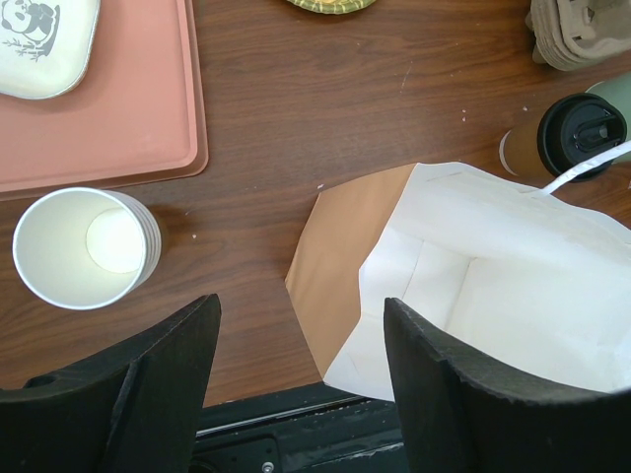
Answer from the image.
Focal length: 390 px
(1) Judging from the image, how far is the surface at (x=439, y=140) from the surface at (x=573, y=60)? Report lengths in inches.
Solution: Approximately 6.3 in
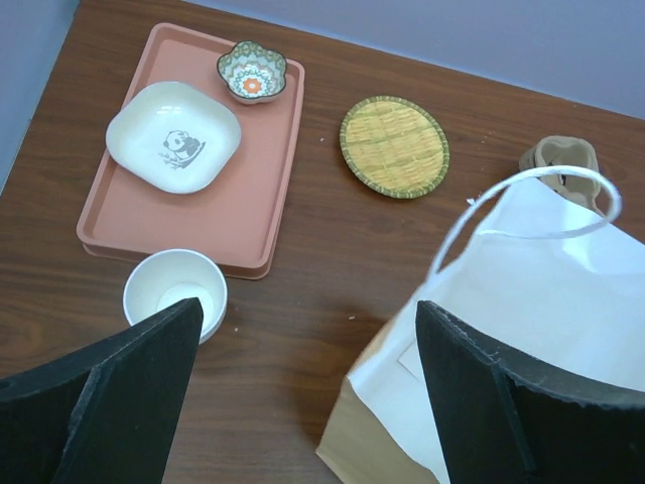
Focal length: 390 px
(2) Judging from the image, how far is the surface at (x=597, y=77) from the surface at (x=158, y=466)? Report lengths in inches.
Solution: Approximately 34.8 in
